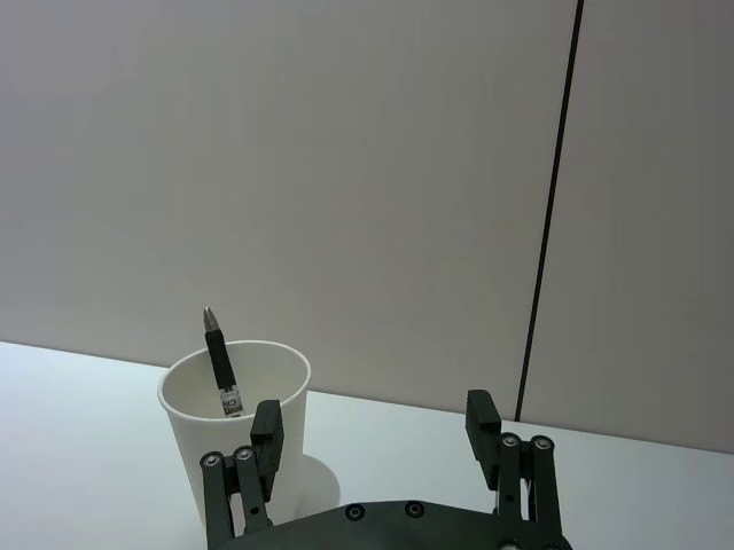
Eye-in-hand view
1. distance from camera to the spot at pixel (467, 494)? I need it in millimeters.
I'd estimate 330 mm.
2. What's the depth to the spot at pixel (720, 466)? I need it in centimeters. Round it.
It's 34 cm away.
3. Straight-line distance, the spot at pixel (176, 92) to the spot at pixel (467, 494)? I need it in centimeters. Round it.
About 40 cm.
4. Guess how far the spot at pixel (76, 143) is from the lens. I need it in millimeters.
About 419 mm from the camera.
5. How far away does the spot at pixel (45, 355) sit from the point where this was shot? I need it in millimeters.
I'd estimate 507 mm.
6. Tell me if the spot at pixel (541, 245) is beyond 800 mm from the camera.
No.
